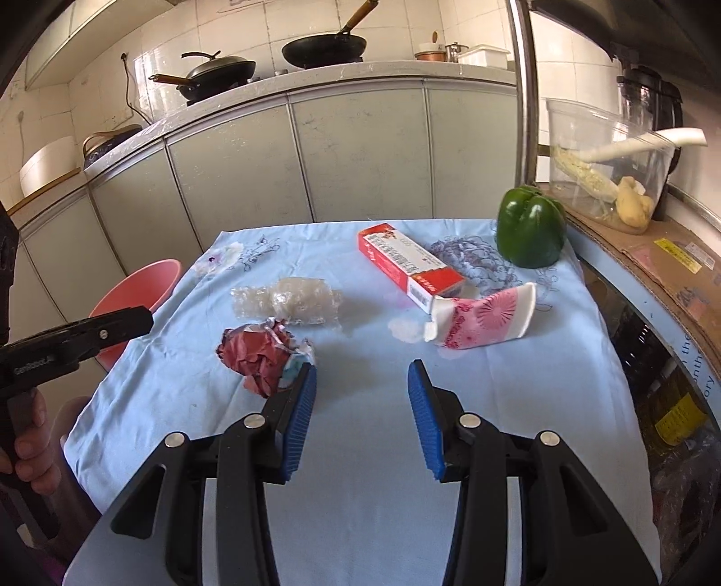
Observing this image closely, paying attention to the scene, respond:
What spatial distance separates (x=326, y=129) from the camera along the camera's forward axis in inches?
26.86

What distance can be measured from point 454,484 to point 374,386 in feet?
0.303

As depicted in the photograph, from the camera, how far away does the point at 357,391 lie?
19.4 centimetres

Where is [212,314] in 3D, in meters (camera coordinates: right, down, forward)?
(-0.169, 0.020, 0.285)

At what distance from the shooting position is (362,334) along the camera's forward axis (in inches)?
9.40

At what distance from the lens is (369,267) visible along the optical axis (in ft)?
1.029

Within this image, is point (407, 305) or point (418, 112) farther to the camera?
point (418, 112)

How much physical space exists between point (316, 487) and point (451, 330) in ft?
0.470

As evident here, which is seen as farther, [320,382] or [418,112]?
[418,112]

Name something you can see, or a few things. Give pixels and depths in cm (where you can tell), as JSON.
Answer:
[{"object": "shiny smooth pepper", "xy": [531, 226], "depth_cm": 23.3}, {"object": "crinkled clear plastic bag", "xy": [288, 301]}, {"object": "crumpled red paper wad", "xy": [261, 355], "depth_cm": 17.5}, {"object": "crushed paper cup", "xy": [487, 320], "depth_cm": 19.1}, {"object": "glossy cardboard box", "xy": [405, 266], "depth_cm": 26.5}]

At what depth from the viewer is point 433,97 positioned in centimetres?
65.5

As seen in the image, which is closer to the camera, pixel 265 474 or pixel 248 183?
pixel 265 474

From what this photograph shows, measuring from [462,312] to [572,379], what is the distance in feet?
0.360

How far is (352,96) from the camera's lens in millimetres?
631

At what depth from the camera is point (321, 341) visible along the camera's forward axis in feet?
0.782

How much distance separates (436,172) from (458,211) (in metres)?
0.173

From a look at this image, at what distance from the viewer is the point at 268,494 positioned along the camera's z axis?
5.33 inches

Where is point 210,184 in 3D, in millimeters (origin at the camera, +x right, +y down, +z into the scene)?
(-457, -343, 705)
